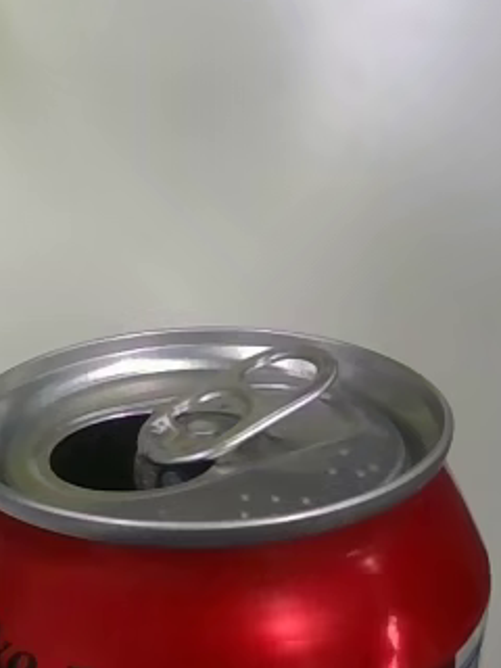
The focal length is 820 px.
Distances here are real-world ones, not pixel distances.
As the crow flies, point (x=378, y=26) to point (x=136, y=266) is 25.0 cm.
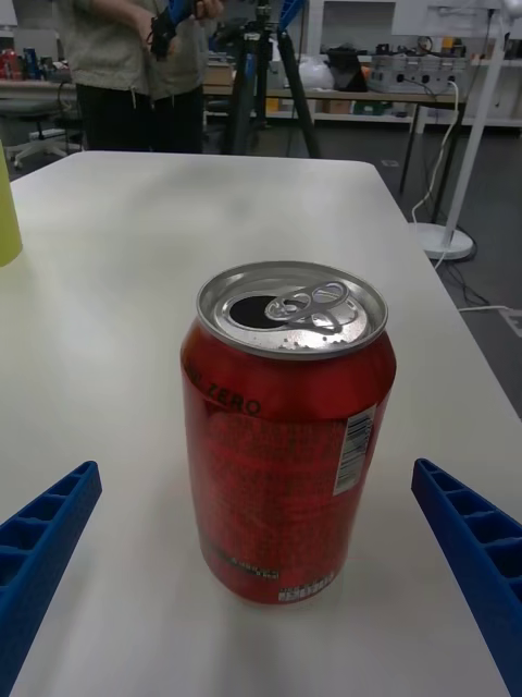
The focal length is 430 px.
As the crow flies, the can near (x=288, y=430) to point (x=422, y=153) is 503.9 cm.
